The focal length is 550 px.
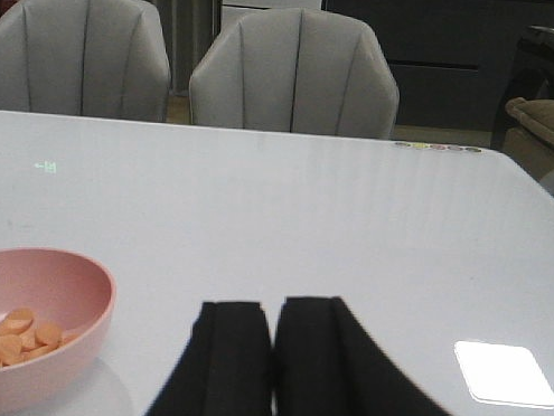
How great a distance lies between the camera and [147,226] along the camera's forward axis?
56.8 centimetres

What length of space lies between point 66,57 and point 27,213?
88.2cm

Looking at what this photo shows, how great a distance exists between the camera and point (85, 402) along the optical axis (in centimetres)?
34.4

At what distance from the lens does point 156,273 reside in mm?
487

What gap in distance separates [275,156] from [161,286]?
37.6 cm

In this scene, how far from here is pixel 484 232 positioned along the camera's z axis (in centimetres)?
61.9

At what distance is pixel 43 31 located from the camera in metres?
1.307

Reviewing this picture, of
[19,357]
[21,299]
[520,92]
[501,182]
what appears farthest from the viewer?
[520,92]

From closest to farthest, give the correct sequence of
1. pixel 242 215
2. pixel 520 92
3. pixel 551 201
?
pixel 242 215
pixel 551 201
pixel 520 92

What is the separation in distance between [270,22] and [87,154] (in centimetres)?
70.2

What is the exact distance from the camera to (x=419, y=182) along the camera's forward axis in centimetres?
74.3

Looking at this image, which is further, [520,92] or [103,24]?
[520,92]

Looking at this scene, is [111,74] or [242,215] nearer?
[242,215]

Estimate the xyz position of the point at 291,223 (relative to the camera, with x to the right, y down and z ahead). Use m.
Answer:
(0.016, 0.016, 0.600)

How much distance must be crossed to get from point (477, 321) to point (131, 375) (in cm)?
27.7

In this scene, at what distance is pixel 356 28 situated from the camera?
1.275 metres

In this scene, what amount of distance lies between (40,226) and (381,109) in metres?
0.827

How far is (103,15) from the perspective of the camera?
132.7 centimetres

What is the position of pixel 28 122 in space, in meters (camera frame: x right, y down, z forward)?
(-0.392, -0.135, 0.860)

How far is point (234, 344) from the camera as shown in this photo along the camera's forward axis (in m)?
0.095

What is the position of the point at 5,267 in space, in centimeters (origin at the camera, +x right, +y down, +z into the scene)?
(-19.1, 4.2, 38.6)

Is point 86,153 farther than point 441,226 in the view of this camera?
Yes
